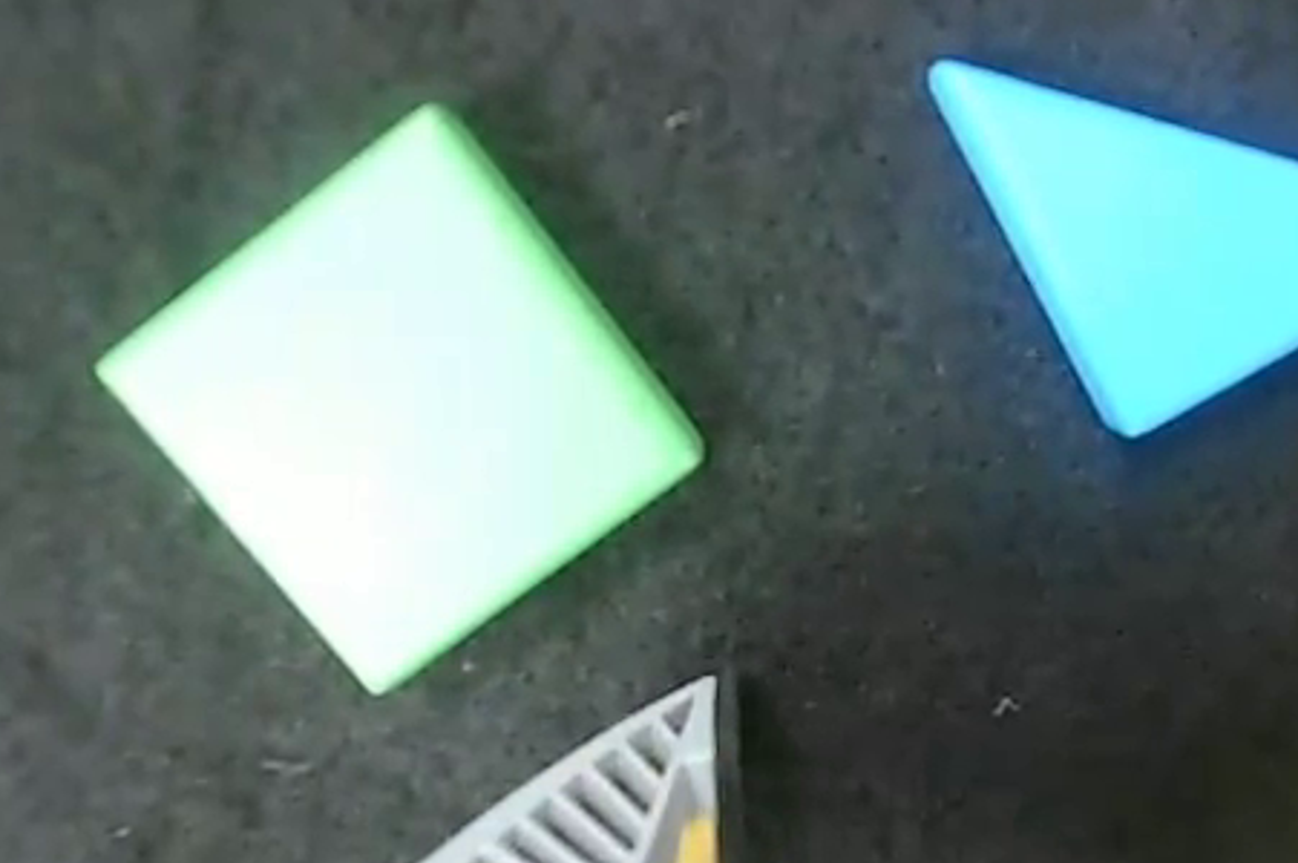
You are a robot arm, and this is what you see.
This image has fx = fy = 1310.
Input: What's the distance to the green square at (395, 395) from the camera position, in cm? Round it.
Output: 11 centimeters
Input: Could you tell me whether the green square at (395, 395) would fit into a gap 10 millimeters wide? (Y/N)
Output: N
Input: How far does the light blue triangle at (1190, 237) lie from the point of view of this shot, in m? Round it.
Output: 0.11 meters
